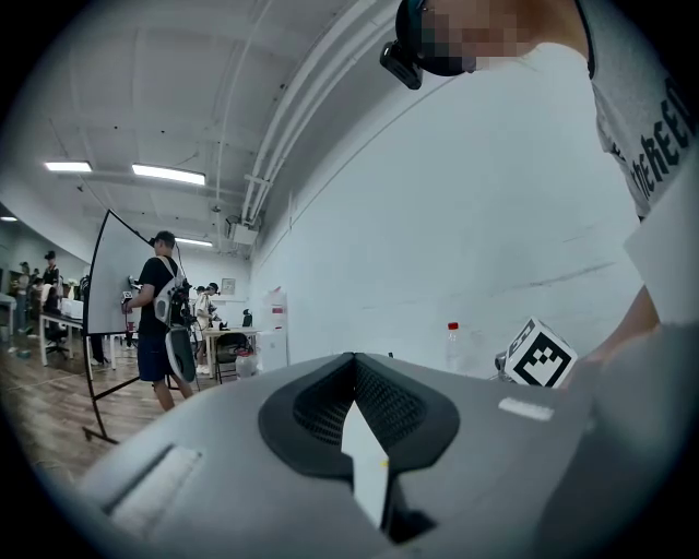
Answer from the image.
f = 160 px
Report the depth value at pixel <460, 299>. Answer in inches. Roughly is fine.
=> 20 inches
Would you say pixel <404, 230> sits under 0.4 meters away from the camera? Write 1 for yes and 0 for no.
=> 0
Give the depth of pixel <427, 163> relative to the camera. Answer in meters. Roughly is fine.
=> 0.63 meters
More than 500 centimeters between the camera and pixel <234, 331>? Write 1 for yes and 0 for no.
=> 0
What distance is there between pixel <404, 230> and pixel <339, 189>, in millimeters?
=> 735 millimeters
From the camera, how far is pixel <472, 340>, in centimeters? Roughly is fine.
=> 45 centimeters
